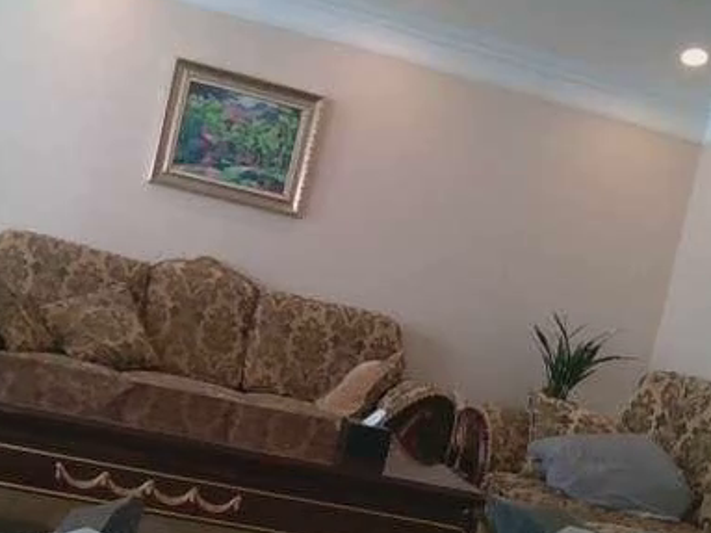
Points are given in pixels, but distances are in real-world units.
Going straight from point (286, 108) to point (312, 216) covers 22.7 in.
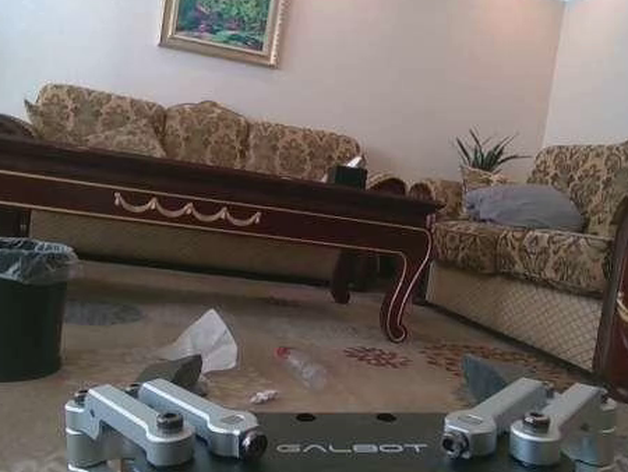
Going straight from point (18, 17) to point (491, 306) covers 130.3 in.
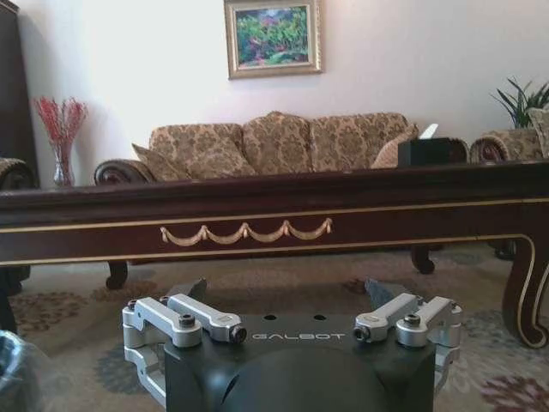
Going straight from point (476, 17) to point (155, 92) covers 109.5 in.
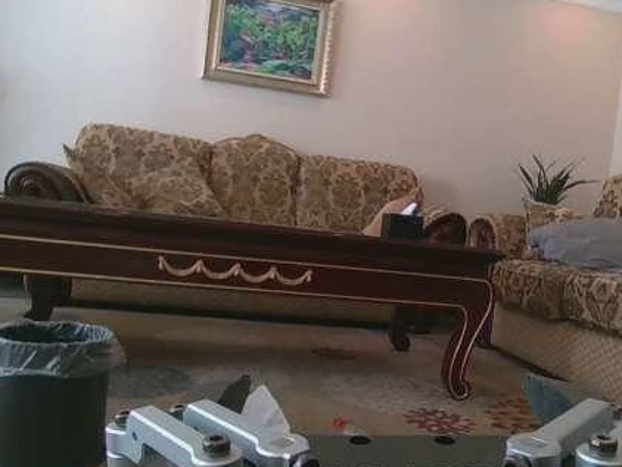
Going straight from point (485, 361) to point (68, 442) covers 71.6 in.
